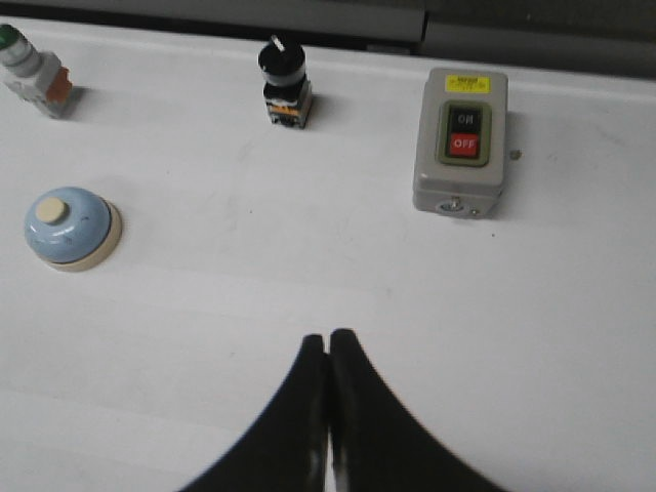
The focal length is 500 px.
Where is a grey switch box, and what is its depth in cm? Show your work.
Position in the image: (461, 142)
Edge pixels: (456, 216), (468, 70)
Span in pixels = sqrt((468 - 456)**2 + (216 - 70)**2) = 146 px
Real span ~ 10.6 cm
Depth = focal length * real span / span in pixels = 500 * 10.6 / 146 = 36.3 cm
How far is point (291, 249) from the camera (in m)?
0.374
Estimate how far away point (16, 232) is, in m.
0.394
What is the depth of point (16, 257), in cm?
38.4
